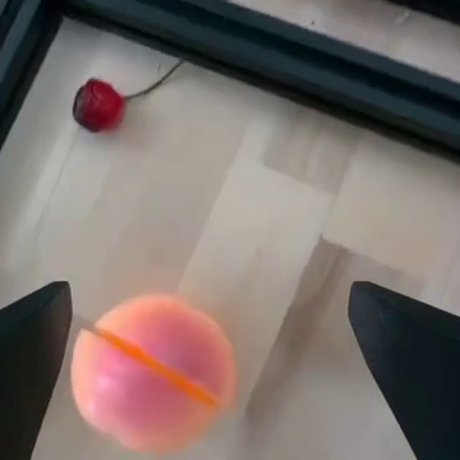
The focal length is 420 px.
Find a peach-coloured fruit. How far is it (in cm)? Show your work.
Position in the image: (132, 403)
Endpoints: (89, 422), (217, 325)
Span in pixels = √((217 − 89)² + (422 − 325)²) = 161 px
Actual span ≈ 5.2 cm
Depth = focal length × actual span / span in pixels = 420 × 5.2 / 161 = 13.6 cm
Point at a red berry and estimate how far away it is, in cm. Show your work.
Position in the image: (99, 107)
Endpoints: (76, 92), (119, 120)
Span in pixels = √((119 − 76)² + (120 − 92)²) = 51 px
Actual span ≈ 2.0 cm
Depth = focal length × actual span / span in pixels = 420 × 2.0 / 51 = 16.5 cm
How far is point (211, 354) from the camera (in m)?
0.130
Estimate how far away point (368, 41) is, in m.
0.171
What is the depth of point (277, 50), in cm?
15.6
